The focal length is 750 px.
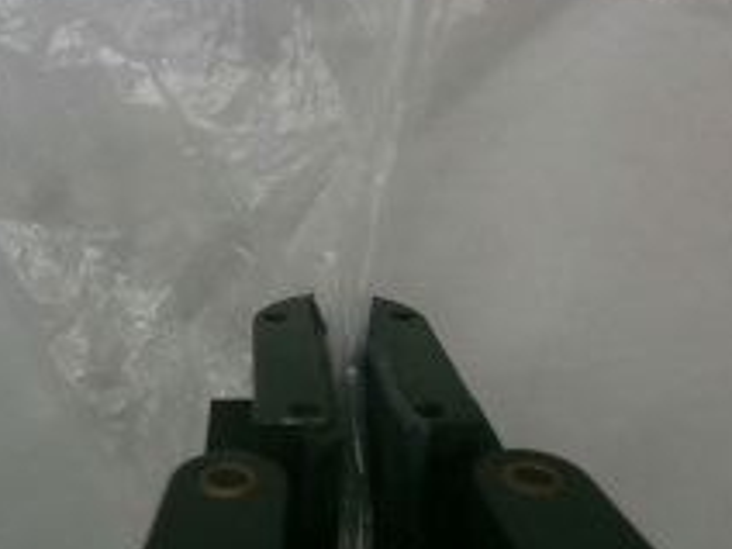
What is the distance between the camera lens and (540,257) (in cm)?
12.5

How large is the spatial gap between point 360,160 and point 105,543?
0.224 feet

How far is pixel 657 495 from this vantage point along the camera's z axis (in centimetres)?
11.5

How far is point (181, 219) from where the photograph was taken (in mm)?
107

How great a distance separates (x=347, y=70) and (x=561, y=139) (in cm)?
3.9

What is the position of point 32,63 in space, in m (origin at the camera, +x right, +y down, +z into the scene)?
(-0.054, -0.034, 0.117)

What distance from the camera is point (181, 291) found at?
102 millimetres

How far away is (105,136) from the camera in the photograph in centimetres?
11.2

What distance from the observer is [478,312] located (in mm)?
122

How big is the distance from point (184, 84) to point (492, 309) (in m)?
0.06

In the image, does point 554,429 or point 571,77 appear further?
point 571,77

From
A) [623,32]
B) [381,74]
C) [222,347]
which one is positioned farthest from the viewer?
[623,32]

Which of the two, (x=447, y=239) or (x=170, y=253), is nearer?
(x=170, y=253)

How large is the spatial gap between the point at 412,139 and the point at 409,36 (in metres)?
0.02

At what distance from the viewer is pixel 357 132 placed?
0.12 meters

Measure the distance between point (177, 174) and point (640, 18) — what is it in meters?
0.09

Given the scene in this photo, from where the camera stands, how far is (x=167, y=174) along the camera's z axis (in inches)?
4.31

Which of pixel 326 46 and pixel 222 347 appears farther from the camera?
pixel 326 46

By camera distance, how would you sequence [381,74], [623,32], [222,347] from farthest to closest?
[623,32]
[381,74]
[222,347]

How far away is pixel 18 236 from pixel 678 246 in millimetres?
104

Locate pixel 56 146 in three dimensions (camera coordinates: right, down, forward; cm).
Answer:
(-4.8, -2.0, 11.1)

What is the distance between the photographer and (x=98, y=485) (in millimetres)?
105

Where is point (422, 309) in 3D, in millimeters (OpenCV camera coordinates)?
(9, 6, 120)
